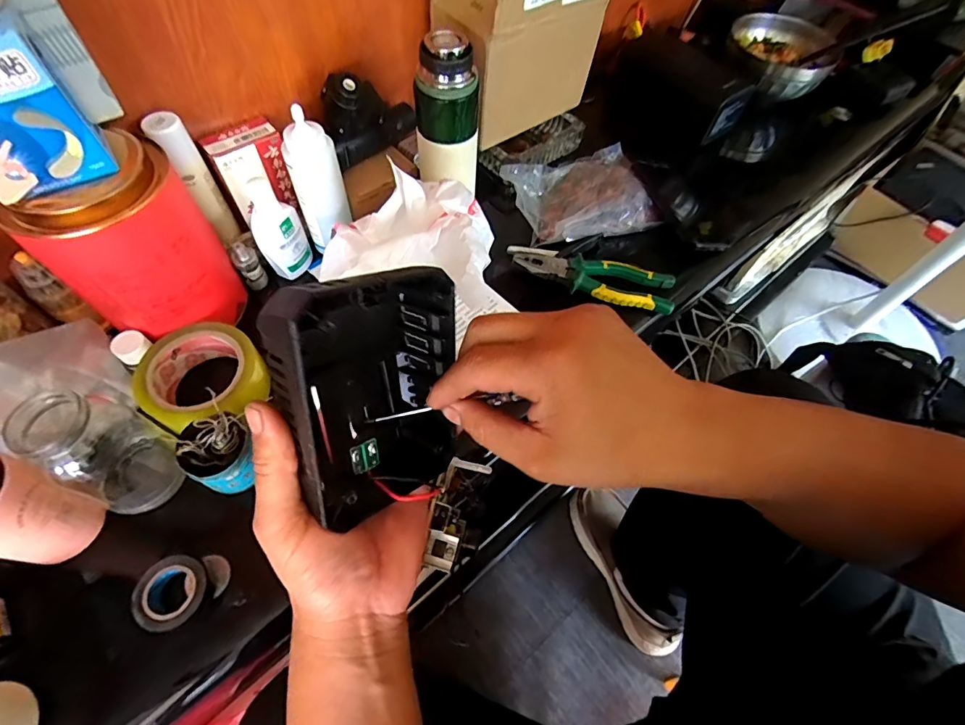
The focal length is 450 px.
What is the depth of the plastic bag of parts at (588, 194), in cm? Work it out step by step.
Edges: (499, 174), (659, 222)
Real size across the line of sight ≈ 21.5 cm
Size in the image = √((659 - 499)² + (222 - 174)²) = 167 px
Distance from the camera = focal length × real size / size in the image = 450 × 21.5 / 167 = 57.9 cm
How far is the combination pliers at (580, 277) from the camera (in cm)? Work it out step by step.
Edges: (507, 253), (674, 284)
Real size across the line of sight ≈ 20.5 cm
Size in the image = √((674 - 507)² + (284 - 253)²) = 170 px
Distance from the camera = focal length × real size / size in the image = 450 × 20.5 / 170 = 54.3 cm
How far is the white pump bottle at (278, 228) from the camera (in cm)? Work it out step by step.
Edges: (254, 177), (295, 279)
Real size across the line of sight ≈ 12.1 cm
Size in the image = √((295 - 254)² + (279 - 177)²) = 110 px
Distance from the camera = focal length × real size / size in the image = 450 × 12.1 / 110 = 49.5 cm
